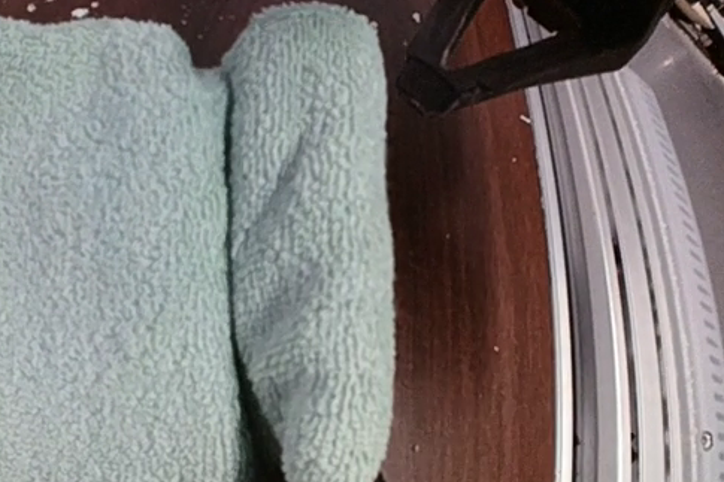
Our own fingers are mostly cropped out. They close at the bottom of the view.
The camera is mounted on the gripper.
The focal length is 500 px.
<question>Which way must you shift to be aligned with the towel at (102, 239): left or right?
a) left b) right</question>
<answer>a)</answer>
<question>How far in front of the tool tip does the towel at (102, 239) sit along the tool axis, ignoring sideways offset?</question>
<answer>17 mm</answer>
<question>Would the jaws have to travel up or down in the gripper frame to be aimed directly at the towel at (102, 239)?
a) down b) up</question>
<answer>b)</answer>
